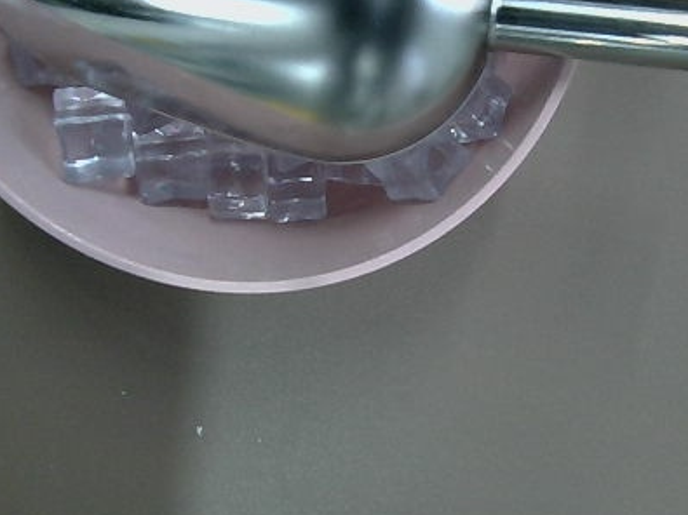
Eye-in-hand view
<question>What depth would a depth sensor at the camera report for pixel (x=185, y=441), in millimeters? A rough figure will do.</question>
<answer>Somewhere near 349 mm.</answer>
<question>From the camera's point of view, is pixel (x=378, y=463) more than 720 mm away?</question>
<answer>no</answer>
<question>In this picture, how far from the camera is pixel (x=544, y=479), in millimeters? A rough figure will do.</question>
<answer>Pixel (x=544, y=479) sits about 350 mm away.</answer>
<question>Where along the depth axis is pixel (x=627, y=388), counting from the camera, in millimeters? A rough figure will do.</question>
<answer>It's 343 mm away.</answer>
<question>Guess how far pixel (x=347, y=314) is from the lens. Answer in millimeters. A rough figure will do.</question>
<answer>Its depth is about 340 mm.</answer>
<question>What is the depth value of pixel (x=619, y=200), in millimeters? A rough figure will do.</question>
<answer>It's roughly 332 mm from the lens.</answer>
<question>How far does the camera sit from pixel (x=290, y=434), in millimeters? A rough figure will do.</question>
<answer>348 mm from the camera.</answer>
